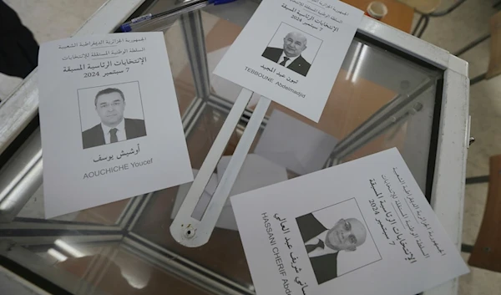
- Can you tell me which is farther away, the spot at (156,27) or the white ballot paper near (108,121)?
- The spot at (156,27)
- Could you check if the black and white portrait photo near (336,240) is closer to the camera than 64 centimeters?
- Yep
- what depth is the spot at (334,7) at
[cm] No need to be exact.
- 49 centimeters
